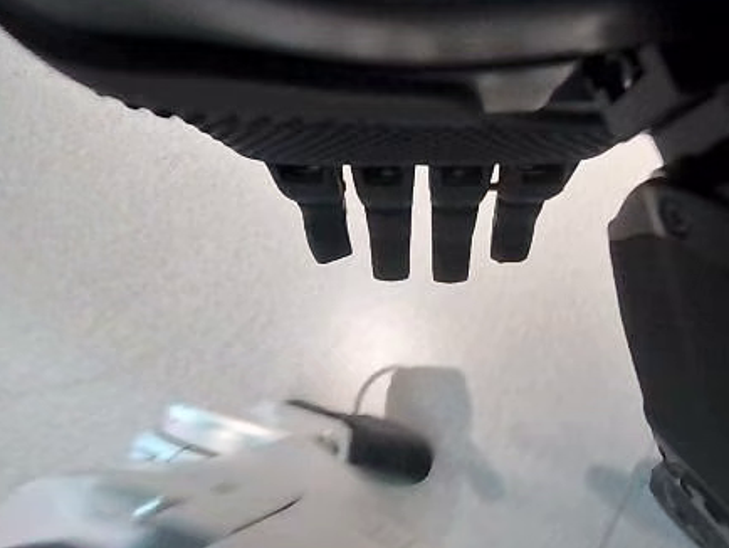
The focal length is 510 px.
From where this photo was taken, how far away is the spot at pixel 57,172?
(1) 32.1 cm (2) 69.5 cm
(2)
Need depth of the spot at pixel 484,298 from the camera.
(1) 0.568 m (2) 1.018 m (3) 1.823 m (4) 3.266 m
(1)
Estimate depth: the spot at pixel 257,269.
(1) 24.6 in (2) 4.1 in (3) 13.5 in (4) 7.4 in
(1)
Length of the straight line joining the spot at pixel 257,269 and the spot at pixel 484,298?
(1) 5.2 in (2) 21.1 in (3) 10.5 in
(3)
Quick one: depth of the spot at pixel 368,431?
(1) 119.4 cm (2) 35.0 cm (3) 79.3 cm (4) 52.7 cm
(4)
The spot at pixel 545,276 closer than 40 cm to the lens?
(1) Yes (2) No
(2)
